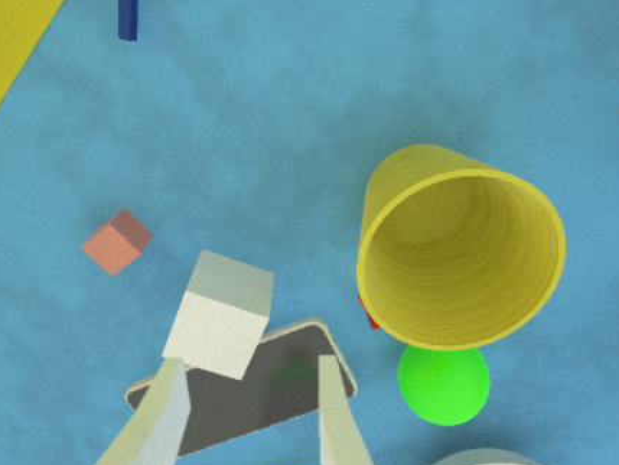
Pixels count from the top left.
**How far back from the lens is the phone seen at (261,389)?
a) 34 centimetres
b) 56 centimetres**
a

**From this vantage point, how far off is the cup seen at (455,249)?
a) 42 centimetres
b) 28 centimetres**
b

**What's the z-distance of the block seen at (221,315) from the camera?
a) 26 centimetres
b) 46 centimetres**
a

